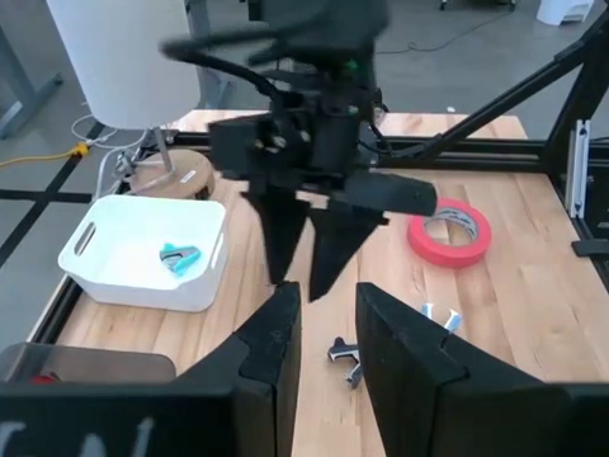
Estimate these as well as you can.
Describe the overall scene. A wooden tabletop with a black metal frame holds a white bin, a roll of tape and a few small items. A dark robot arm with its own gripper reaches over the middle of the table, and the camera's black gripper fingers show at the bottom. A grey floor is visible behind the table.
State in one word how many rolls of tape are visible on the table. One
How far off is the spot at (338, 298) from the blue staple remover at (182, 258)? Report lengths in m. Digits only. 0.228
From where this photo was taken, how far away is the blue staple remover at (182, 258)? Report lengths in m. Digits only. 0.582
is the spot at (149, 265) closer than 1 meter to the camera Yes
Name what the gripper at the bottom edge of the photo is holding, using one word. Nothing
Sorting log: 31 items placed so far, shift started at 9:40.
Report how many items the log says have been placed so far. 31 items
